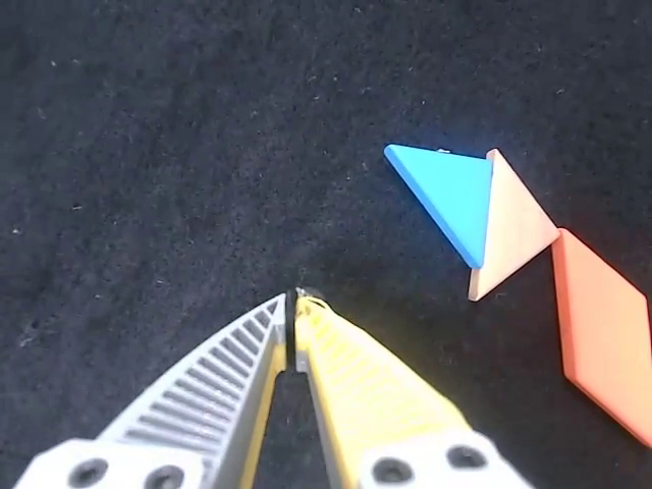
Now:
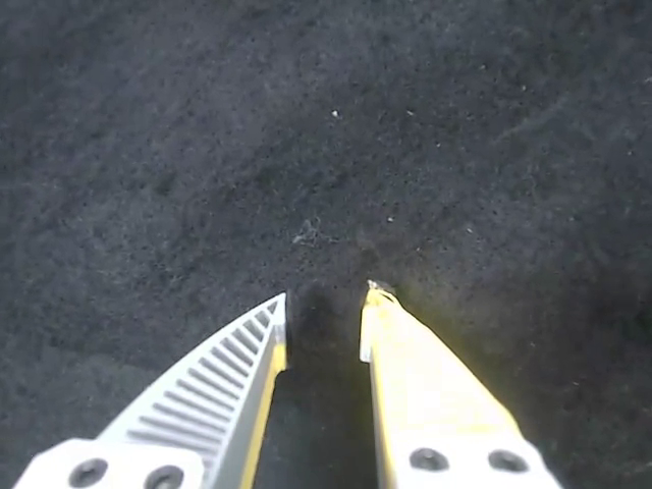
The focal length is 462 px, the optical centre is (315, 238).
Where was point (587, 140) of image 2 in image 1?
[231, 174]
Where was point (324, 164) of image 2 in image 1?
[26, 273]
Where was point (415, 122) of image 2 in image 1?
[87, 212]
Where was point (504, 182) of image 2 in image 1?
[178, 232]
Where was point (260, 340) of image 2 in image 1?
on the gripper
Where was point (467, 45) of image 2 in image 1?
[104, 137]
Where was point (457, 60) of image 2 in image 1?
[102, 152]
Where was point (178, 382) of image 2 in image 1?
on the gripper
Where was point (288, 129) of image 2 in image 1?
out of view
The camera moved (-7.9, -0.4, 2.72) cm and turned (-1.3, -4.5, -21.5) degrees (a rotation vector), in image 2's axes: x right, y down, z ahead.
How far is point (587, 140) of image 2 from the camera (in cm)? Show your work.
Match in image 1: (231, 174)
Lens distortion: small
Corrected for the turn = (231, 174) rotated by (1.3, 4.5, 21.5) degrees = (298, 145)
Shift in x = 298 - 587 = -289 px
Pixels from centre = 298 - 315 = -17 px
Depth = (focal length · move right - pixels from centre · move ahead) / shift = (462 · (-7.9) - (-17) · 2.72) / (-289) = (-3649.8 - (-46.24)) / (-289) = -3603.56 / (-289) = 12.5 cm
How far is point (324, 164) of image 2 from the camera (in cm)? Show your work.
Match in image 1: (26, 273)
Lens distortion: small
Corrected for the turn = (26, 273) rotated by (1.3, 4.5, 21.5) degrees = (82, 164)
Shift in x = 82 - 324 = -242 px
Pixels from centre = 82 - 315 = -233 px
Depth = (focal length · move right - pixels from centre · move ahead) / shift = (462 · (-7.9) - (-233) · 2.72) / (-242) = (-3649.8 - (-633.76)) / (-242) = -3016.04 / (-242) = 12.5 cm
